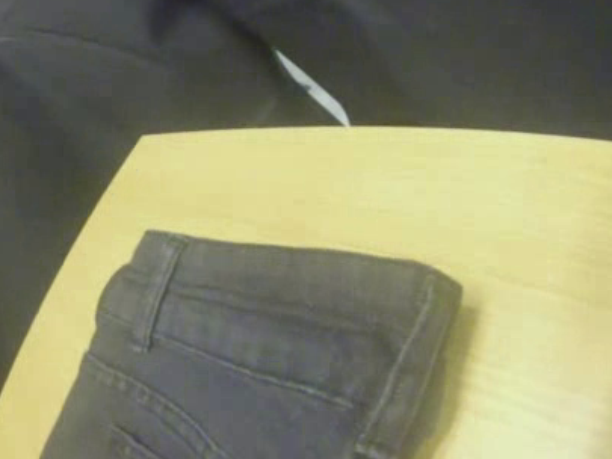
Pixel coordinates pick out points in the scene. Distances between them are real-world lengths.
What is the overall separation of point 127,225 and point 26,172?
23.6 centimetres

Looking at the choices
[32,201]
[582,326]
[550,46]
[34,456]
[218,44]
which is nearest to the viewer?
[582,326]

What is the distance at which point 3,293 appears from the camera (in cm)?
50.0

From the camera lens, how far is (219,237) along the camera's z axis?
293mm

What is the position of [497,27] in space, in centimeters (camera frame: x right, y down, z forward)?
(18.8, -23.5, 42.0)

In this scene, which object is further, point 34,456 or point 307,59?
point 307,59

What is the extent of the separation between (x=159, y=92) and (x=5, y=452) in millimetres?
519

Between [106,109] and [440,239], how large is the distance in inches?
20.52

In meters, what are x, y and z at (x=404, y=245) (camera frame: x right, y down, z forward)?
(0.042, 0.007, 0.204)

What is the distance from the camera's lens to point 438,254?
19.1 centimetres

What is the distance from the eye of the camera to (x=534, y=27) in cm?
39.5

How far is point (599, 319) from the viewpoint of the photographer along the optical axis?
13.5cm

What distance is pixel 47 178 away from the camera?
0.534 m

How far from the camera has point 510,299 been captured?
16.0 centimetres

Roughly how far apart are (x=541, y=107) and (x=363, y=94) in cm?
24.4

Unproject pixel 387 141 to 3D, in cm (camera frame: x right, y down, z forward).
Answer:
(4.3, -5.4, 25.2)

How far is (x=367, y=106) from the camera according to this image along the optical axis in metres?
0.659

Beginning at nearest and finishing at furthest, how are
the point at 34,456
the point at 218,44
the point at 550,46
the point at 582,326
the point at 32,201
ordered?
the point at 582,326 → the point at 34,456 → the point at 550,46 → the point at 32,201 → the point at 218,44

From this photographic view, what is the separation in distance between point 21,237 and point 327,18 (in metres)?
0.465

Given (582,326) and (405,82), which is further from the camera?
(405,82)

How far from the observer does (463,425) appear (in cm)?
14.4

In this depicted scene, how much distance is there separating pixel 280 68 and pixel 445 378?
25.82 inches

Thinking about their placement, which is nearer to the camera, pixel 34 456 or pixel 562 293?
pixel 562 293
